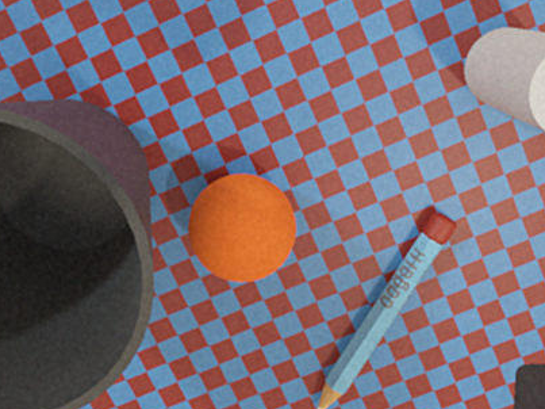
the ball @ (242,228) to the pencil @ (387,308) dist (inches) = 3.1
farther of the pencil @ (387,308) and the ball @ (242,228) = pencil
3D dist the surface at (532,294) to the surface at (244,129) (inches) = 5.4
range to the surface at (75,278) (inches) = 9.9
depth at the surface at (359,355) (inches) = 11.2
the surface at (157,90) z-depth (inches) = 10.2
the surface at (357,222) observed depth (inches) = 10.9
